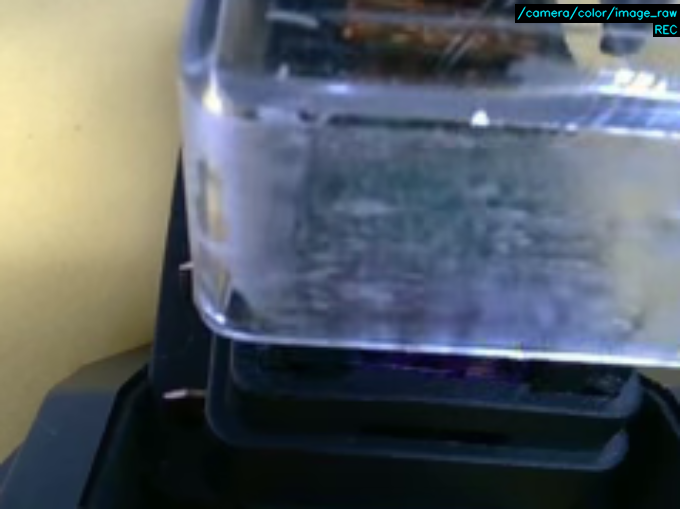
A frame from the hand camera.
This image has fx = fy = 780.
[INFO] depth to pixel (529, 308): 6 cm
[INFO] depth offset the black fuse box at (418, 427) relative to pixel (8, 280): -3 cm
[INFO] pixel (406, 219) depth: 6 cm
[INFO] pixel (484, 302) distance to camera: 6 cm
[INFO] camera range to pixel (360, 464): 7 cm
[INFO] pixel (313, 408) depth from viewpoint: 7 cm
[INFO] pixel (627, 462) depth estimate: 8 cm
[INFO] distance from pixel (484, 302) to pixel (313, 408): 2 cm
